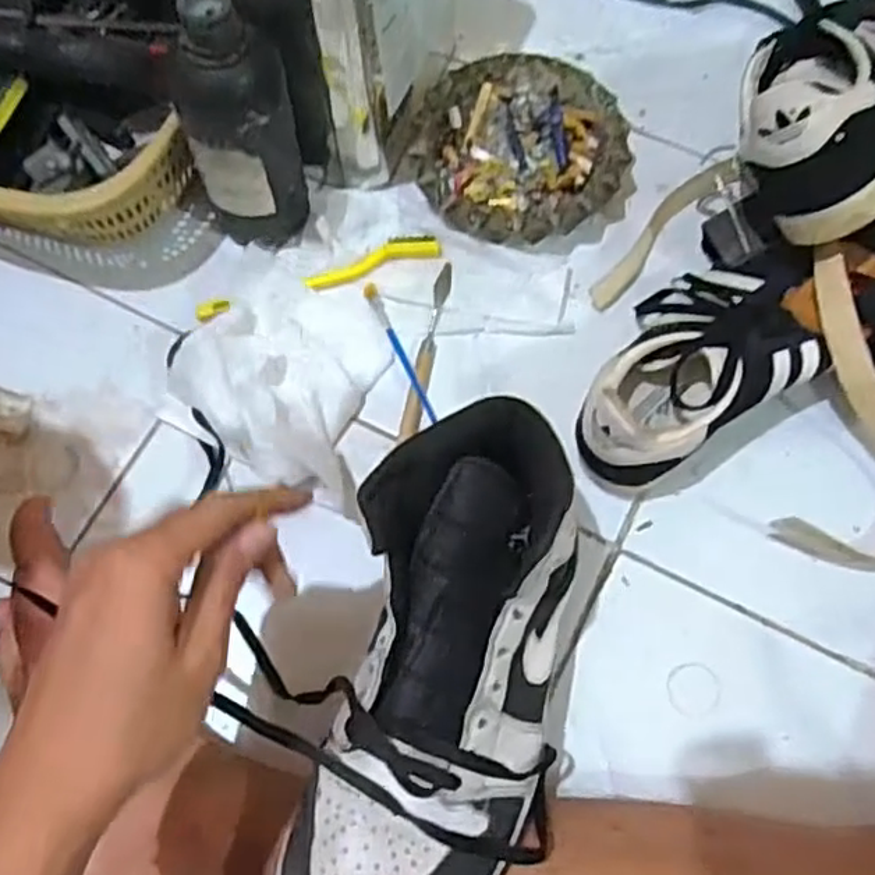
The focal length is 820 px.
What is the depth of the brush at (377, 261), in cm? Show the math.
Opposite edges: (304, 280), (439, 242)
Real size across the line of sight ≈ 9.7 cm
Size in pixels = √((439 - 304)² + (280 - 242)²) = 140 px
Depth = focal length · real size / size in pixels = 820 · 9.7 / 140 = 56.8 cm
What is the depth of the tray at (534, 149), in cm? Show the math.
Opposite edges: (407, 153), (632, 153)
Real size across the line of sight ≈ 15.9 cm
Size in pixels = 632 - 407 = 225 px
Depth = focal length · real size / size in pixels = 820 · 15.9 / 225 = 57.9 cm
